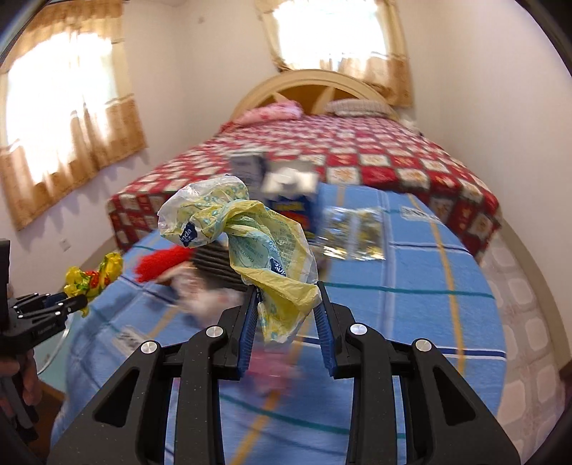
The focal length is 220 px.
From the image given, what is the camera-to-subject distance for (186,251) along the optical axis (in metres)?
0.280

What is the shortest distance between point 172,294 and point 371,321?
0.249 metres

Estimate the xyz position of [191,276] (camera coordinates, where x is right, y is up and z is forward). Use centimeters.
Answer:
(-10.2, -4.6, 23.0)

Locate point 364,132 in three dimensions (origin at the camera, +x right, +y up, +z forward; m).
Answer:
(0.442, 0.550, 1.044)

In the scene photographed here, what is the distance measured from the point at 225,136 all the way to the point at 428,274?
1.771 m

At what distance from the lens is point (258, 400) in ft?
0.482

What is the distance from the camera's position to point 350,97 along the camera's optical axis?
193.9cm

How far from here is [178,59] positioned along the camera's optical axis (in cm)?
195.4

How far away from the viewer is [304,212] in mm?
317

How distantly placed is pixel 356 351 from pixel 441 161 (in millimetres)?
750

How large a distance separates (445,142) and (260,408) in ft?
9.205

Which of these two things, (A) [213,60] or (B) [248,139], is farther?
(A) [213,60]

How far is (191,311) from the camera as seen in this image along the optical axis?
0.213 metres

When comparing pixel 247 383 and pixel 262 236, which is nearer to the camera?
pixel 262 236

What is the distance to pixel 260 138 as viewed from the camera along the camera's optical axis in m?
1.250

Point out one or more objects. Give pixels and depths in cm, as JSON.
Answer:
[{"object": "pale yellow-green plastic bag", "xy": [243, 229], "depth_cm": 12.1}]

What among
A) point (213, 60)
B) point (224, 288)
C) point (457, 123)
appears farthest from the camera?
point (213, 60)

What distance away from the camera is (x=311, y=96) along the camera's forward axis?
80.83 inches
